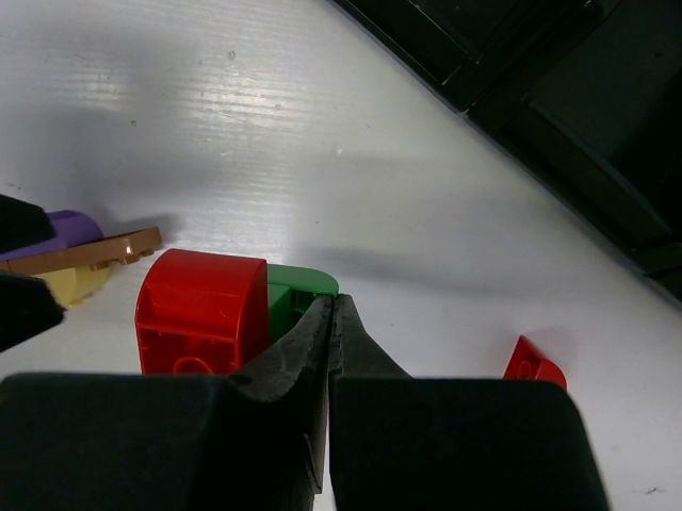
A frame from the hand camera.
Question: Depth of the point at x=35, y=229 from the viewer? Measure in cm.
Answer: Close to 16 centimeters.

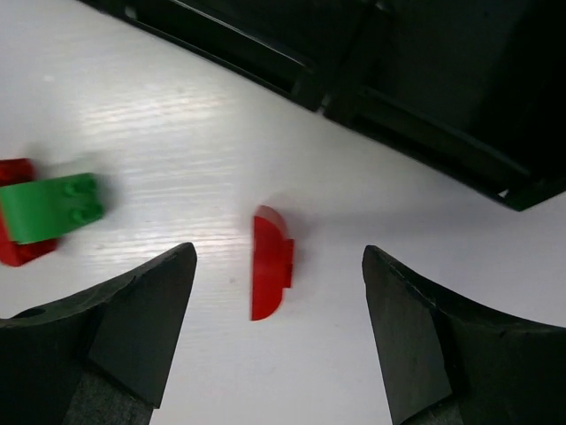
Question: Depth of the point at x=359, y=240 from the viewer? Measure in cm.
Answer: Close to 22 centimeters.

